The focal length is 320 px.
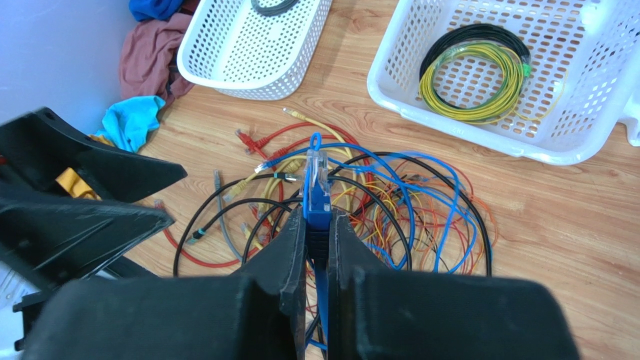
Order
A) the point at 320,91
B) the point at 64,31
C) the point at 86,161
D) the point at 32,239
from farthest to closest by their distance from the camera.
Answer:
1. the point at 64,31
2. the point at 320,91
3. the point at 86,161
4. the point at 32,239

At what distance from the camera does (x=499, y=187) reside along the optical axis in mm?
427

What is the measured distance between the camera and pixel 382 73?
42.2 cm

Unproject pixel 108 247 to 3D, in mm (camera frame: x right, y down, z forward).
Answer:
(-140, 46, 216)

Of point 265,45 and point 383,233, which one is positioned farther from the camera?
point 265,45

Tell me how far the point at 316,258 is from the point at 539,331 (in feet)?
0.290

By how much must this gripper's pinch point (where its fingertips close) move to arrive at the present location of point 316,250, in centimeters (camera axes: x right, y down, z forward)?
(0.1, 0.8, -3.5)

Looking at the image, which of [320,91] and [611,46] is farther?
[320,91]

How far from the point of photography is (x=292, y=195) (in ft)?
1.683

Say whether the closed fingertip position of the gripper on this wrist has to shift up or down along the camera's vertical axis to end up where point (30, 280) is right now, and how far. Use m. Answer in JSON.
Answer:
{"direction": "down", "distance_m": 0.045}

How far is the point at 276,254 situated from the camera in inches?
3.54

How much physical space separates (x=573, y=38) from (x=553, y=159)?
0.211m

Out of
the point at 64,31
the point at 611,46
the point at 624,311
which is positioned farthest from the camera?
the point at 64,31

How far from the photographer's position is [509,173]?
1.406 feet

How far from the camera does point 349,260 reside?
0.085 m

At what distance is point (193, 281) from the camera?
0.034 metres

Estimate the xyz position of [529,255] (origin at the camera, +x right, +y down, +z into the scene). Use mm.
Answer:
(263, 94, 393)

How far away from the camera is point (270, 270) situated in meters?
0.078

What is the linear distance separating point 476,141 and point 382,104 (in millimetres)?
120

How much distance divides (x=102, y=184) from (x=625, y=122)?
0.589m

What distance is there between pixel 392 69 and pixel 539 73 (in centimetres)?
20.0

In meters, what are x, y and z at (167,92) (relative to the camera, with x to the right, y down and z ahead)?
(-0.299, -0.174, 0.645)

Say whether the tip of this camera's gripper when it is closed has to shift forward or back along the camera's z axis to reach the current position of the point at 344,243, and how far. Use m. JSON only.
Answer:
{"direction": "back", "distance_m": 0.052}

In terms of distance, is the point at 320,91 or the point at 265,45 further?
the point at 265,45

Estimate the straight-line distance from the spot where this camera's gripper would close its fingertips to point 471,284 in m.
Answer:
0.118

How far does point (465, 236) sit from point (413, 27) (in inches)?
11.45

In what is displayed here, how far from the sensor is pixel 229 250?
1.695ft
